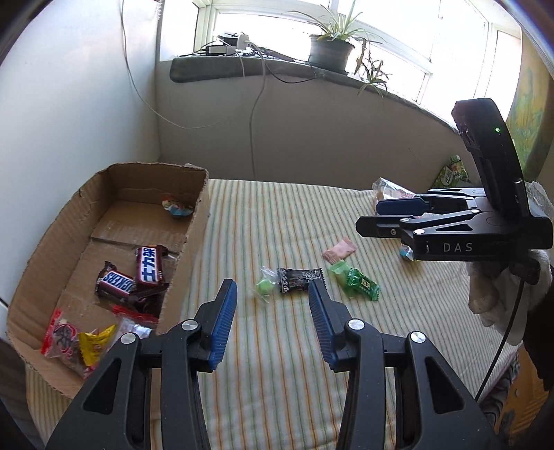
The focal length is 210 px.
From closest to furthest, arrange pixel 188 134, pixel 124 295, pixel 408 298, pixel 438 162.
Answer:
pixel 124 295 < pixel 408 298 < pixel 188 134 < pixel 438 162

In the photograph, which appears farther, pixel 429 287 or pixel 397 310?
pixel 429 287

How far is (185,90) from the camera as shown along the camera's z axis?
469 millimetres

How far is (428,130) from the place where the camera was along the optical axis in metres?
0.613

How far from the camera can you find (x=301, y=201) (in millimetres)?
317

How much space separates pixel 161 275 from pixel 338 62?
27.32 inches

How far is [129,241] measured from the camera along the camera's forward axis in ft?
0.692

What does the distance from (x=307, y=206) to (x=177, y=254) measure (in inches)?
7.60

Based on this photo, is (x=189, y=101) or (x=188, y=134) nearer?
(x=189, y=101)

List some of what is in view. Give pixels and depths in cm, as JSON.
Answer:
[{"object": "small blue wrapped sweet", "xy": [405, 253], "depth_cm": 26.1}, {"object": "cardboard box", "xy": [199, 204], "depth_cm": 19.1}, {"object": "plant pot", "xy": [331, 52], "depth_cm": 45.0}, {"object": "small green candy", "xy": [263, 287], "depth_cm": 19.9}, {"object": "round foil snack", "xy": [177, 207], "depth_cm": 23.6}, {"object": "black sachet", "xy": [300, 275], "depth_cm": 21.6}]

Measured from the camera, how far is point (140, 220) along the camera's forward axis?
9.36 inches

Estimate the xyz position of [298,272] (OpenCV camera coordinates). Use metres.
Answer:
(0.026, 0.045, 0.219)

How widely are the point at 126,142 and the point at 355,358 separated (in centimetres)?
53.4

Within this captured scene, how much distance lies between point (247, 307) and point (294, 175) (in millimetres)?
583

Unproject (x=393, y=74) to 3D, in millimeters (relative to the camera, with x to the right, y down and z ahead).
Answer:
(854, -1108, 1033)

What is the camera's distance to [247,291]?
20.6 cm

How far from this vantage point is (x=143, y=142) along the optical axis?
461 millimetres

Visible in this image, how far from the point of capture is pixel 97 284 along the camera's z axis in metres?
0.156
